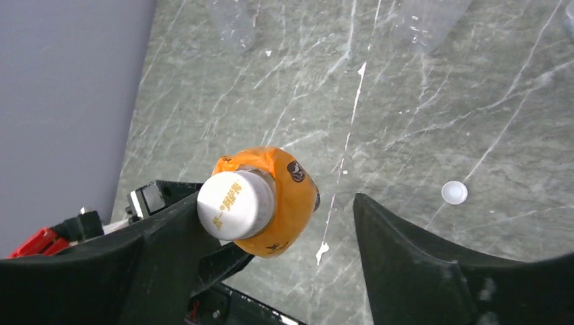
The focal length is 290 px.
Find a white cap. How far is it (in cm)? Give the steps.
Location: (235, 198)
Edge pixels: (231, 171), (241, 238)
Apparent size = √((241 − 231)² + (238 − 171)²) = 68 px
Real size ≈ 3.0 cm
Depth = focal length × real size ÷ apparent size = 290 × 3.0 ÷ 68 = 12.8 cm
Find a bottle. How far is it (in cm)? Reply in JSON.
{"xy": [258, 196], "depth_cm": 12.8}
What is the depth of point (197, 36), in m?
0.608
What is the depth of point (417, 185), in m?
0.421
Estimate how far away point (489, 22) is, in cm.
39.8
